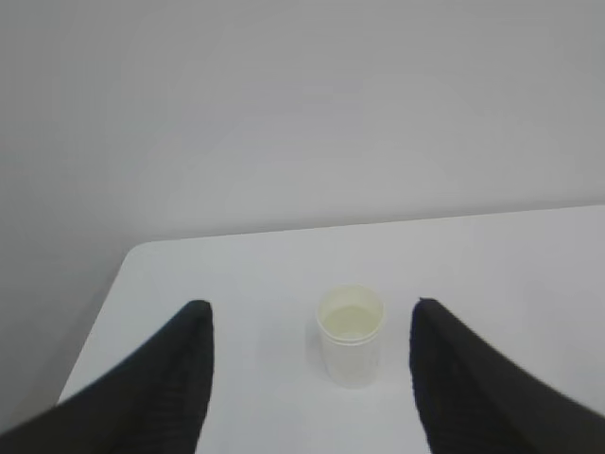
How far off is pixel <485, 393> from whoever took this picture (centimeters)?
7.6

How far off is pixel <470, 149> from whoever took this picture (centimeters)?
64.3

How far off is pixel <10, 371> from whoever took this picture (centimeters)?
93.1

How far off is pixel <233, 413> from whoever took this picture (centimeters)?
46.1

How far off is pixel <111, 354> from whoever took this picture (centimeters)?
54.1

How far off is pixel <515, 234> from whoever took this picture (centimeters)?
64.6

